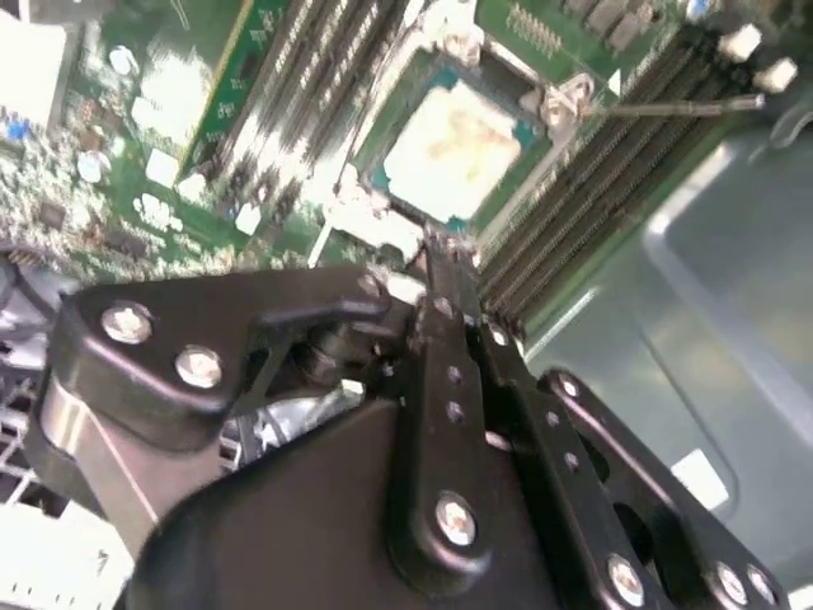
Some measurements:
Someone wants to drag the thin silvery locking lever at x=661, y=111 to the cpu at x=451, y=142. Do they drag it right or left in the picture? left
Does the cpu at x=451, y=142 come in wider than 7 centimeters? No.
